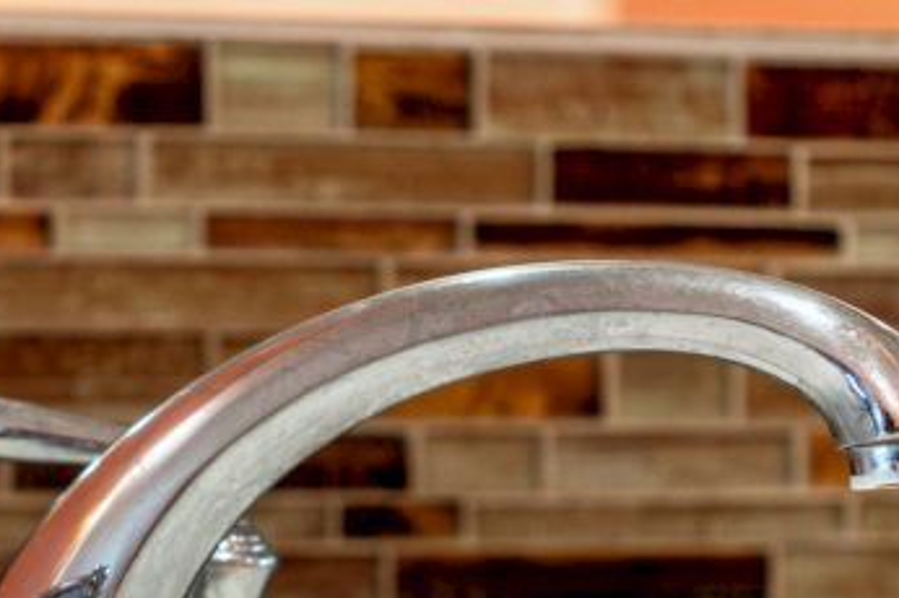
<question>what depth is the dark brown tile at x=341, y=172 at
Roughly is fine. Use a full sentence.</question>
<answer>The dark brown tile at x=341, y=172 has a depth from the camera of 1103 millimetres.</answer>
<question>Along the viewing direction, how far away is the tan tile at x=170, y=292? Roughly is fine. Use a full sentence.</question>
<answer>The tan tile at x=170, y=292 lies at roughly 1092 millimetres from the camera.</answer>
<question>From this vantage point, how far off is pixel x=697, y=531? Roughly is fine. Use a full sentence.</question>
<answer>Along the camera's viewing axis, pixel x=697, y=531 is 1124 millimetres out.</answer>
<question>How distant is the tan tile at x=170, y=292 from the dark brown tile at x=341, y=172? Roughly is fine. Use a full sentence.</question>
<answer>The Euclidean distance from the dark brown tile at x=341, y=172 to the tan tile at x=170, y=292 measures 63 millimetres.</answer>
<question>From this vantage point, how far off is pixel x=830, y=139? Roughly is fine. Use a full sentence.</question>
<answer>From the viewpoint of this photo, pixel x=830, y=139 is 1133 millimetres away.</answer>
